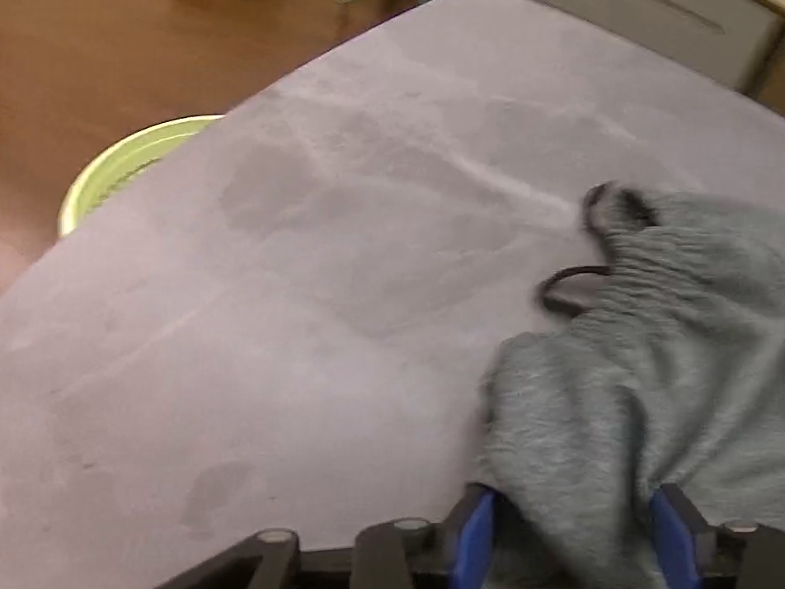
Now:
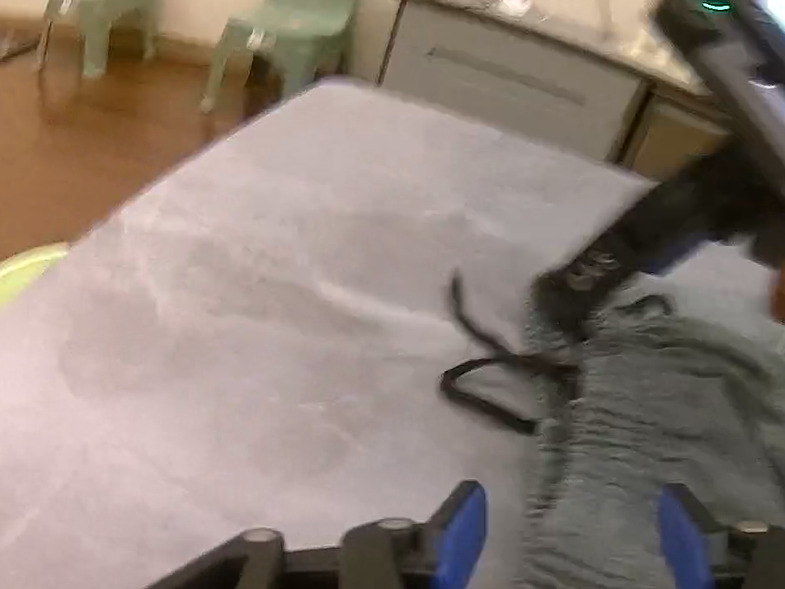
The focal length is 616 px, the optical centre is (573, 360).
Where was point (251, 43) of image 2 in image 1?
out of view
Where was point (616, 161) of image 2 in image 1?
[746, 90]
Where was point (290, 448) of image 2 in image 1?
[422, 286]
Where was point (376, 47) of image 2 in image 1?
out of view
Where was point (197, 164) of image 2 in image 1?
[351, 48]
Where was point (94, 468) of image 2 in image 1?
[247, 285]
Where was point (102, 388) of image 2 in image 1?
[260, 223]
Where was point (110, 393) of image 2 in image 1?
[267, 228]
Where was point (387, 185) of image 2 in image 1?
[526, 82]
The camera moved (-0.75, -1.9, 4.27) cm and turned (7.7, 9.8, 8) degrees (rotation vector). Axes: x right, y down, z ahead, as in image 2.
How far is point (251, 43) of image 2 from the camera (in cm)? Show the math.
Same point in image 1: out of view, so can't triangulate
Estimated depth ≈ 125.8 cm
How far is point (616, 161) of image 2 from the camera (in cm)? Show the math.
Same point in image 1: (746, 90)
Lens distortion: too large to triangulate
Estimated depth ≈ 146.2 cm
